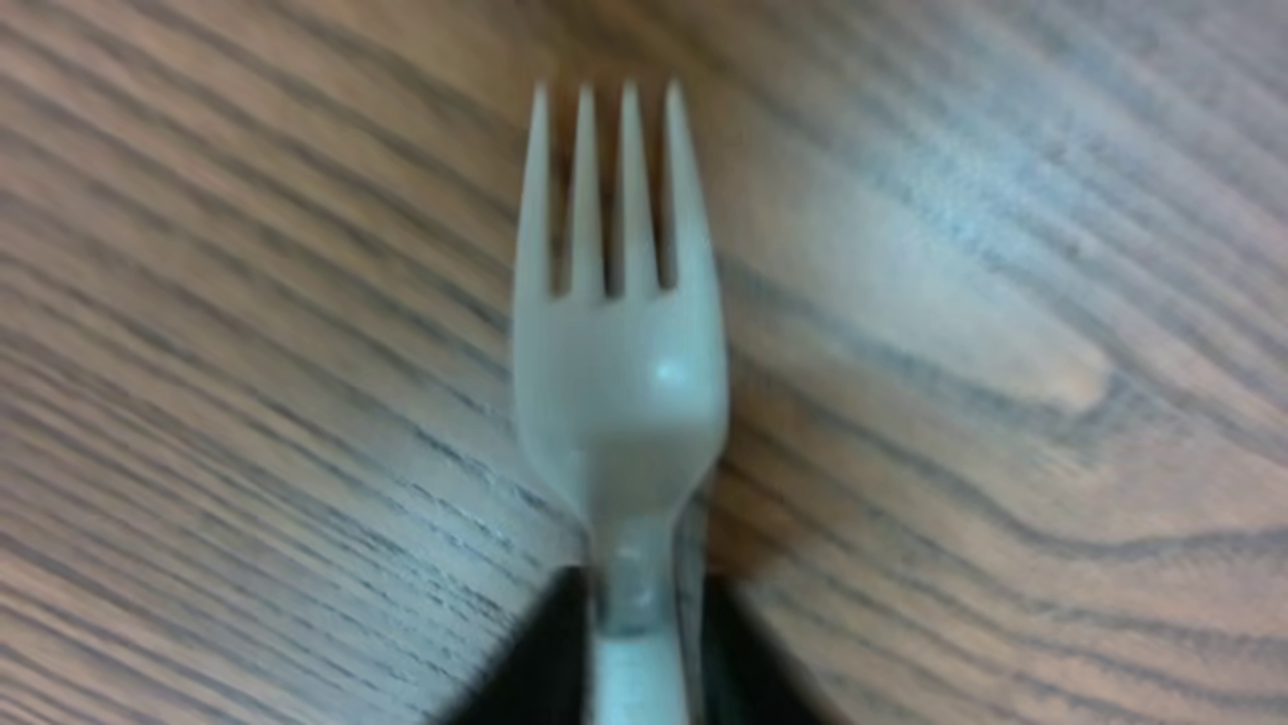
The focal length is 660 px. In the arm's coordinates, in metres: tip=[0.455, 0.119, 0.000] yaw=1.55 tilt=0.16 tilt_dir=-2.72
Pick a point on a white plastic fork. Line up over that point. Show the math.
White plastic fork: pixel (618, 353)
Where the gripper would land: (640, 596)
Gap right in the image ~ -0.004 m
Gap up in the image ~ 0.036 m
Image right, in the arm's axes = (cos(yaw), sin(yaw)) = (cos(1.55), sin(1.55)) = (0.021, 1.000)
Image up, in the arm's axes = (-sin(yaw), cos(yaw)) = (-1.000, 0.021)
Move = gap right * image right + gap up * image up = -0.004 * (0.021, 1.000) + 0.036 * (-1.000, 0.021) = (-0.036, -0.003) m
Goal = tip + move = (0.455, 0.119) + (-0.036, -0.003) = (0.419, 0.116) m
Distance to move = sqrt((-0.036)**2 + (-0.003)**2) = 0.036 m
Lined up before the move (within 0.02 m)? 0.036 >= 0.02, so no
